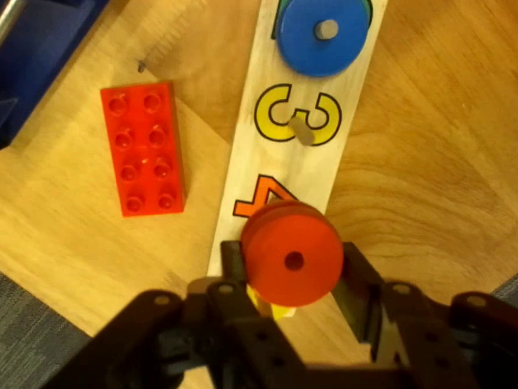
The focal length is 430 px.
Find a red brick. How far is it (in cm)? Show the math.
Position in the image: (144, 149)
Edge pixels: (136, 85), (152, 215)
Apparent size = √((152 - 136)² + (215 - 85)²) = 131 px
Physical size ≈ 6.3 cm
Depth = focal length × physical size / apparent size = 430 × 6.3 / 131 = 20.7 cm
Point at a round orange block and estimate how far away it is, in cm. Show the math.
Position in the image: (297, 274)
Edge pixels: (283, 200), (302, 306)
Apparent size = √((302 - 283)² + (306 - 200)²) = 108 px
Physical size ≈ 4.3 cm
Depth = focal length × physical size / apparent size = 430 × 4.3 / 108 = 17.1 cm
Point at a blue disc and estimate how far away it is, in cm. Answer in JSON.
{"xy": [323, 34], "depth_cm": 16.9}
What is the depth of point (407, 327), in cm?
10.1
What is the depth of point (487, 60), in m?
0.202
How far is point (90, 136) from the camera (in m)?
0.222
